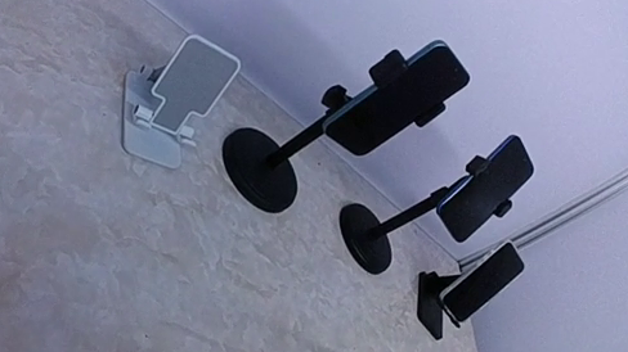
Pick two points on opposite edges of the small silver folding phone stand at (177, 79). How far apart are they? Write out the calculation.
True span ≈ 12.6 cm
Edges: (131, 155), (203, 39)
Span in pixels = √((203 − 131)² + (155 − 39)²) = 137 px
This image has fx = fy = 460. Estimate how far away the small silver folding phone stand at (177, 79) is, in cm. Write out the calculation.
Distance = focal length × true span ÷ span in pixels = 460 × 12.6 ÷ 137 = 42.3 cm
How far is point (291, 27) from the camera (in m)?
0.621
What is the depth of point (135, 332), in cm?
32.4
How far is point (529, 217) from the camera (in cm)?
89.8
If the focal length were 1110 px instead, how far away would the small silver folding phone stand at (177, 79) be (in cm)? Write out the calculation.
Distance = focal length × true span ÷ span in pixels = 1110 × 12.6 ÷ 137 = 102.1 cm
